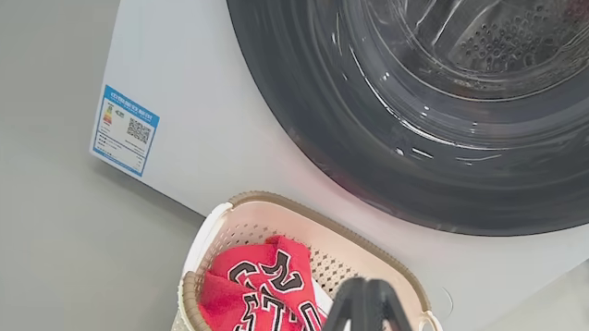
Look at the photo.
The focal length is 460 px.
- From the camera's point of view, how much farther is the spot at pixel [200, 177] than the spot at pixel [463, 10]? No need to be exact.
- 6 inches farther.
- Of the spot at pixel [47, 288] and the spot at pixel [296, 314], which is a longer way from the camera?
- The spot at pixel [47, 288] is the more distant one.
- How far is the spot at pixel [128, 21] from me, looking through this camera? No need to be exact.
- The depth is 19 inches.
